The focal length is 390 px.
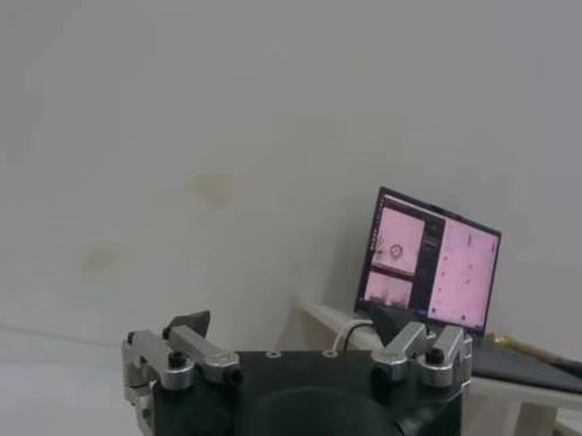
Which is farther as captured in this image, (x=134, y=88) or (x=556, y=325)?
(x=556, y=325)

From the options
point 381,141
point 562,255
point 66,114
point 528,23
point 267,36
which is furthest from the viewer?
point 562,255

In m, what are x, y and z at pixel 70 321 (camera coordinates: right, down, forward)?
(-0.383, 0.180, 0.655)

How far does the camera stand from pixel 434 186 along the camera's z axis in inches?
37.40

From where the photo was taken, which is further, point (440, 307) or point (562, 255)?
point (562, 255)

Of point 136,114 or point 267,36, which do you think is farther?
point 267,36

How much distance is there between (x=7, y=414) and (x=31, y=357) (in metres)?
0.17

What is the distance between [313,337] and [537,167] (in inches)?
30.82

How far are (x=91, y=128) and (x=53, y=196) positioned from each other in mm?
132

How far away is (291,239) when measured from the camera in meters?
0.81

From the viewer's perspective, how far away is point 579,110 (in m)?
1.13

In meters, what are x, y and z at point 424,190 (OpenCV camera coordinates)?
(0.317, -0.066, 0.940)

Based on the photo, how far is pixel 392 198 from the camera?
80.8 centimetres

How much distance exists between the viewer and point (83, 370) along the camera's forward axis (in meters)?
0.52

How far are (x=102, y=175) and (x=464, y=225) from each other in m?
0.76

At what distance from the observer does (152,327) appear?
0.71 meters

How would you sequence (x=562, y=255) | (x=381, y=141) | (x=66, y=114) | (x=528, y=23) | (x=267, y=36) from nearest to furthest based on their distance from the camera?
1. (x=66, y=114)
2. (x=267, y=36)
3. (x=381, y=141)
4. (x=528, y=23)
5. (x=562, y=255)

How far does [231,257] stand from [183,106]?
30.1cm

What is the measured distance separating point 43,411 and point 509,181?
3.610ft

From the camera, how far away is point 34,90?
0.63 meters

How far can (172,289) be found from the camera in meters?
0.72

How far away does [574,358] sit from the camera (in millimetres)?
1185

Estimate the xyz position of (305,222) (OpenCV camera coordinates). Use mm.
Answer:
(29, 9, 823)
